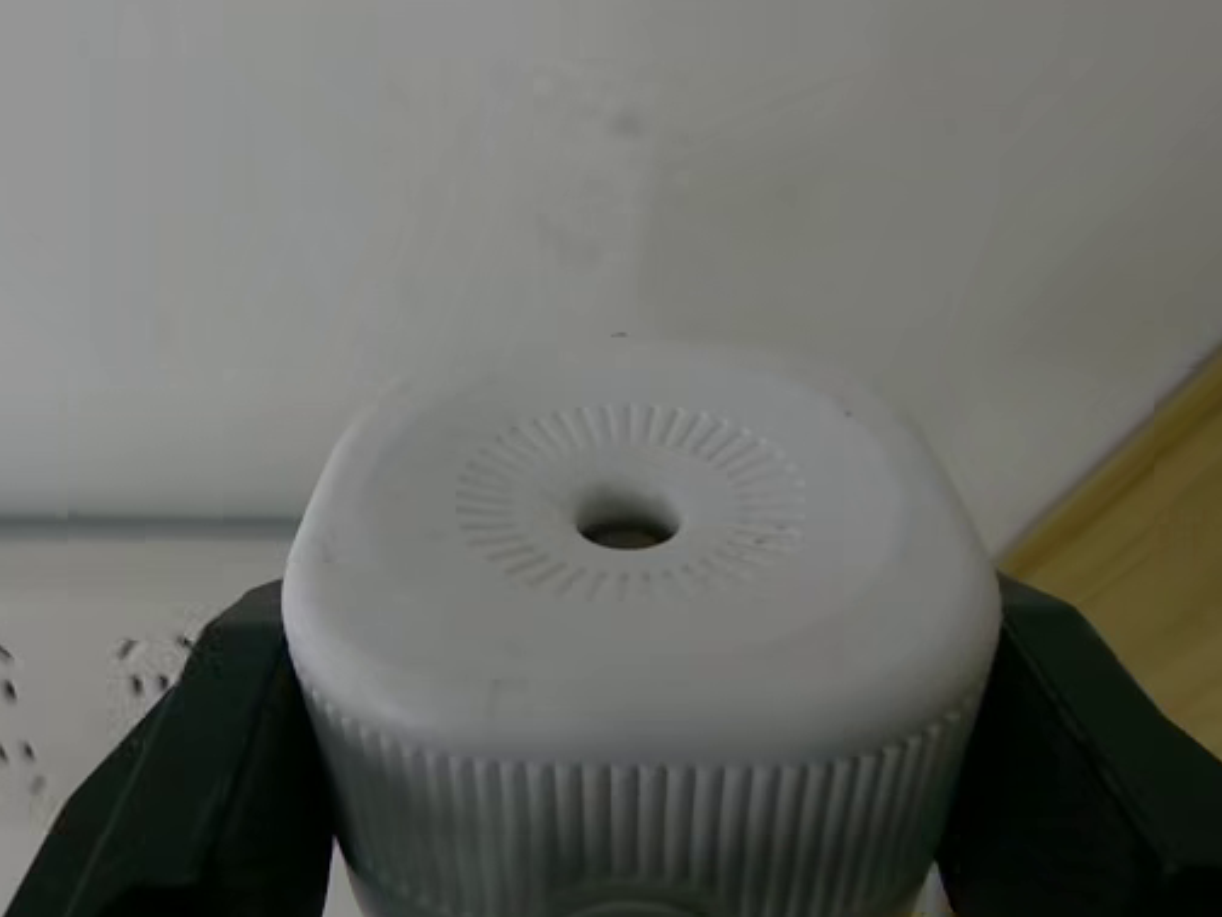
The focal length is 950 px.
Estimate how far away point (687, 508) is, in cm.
8.0
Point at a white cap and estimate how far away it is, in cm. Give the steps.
Location: (643, 607)
Edge pixels: (306, 692), (978, 692)
Apparent size = 978 − 306 = 672 px
Actual size ≈ 4.8 cm
Distance from the camera = focal length × actual size ÷ apparent size = 950 × 4.8 ÷ 672 = 6.8 cm
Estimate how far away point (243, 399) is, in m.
0.23
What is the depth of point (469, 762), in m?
0.06
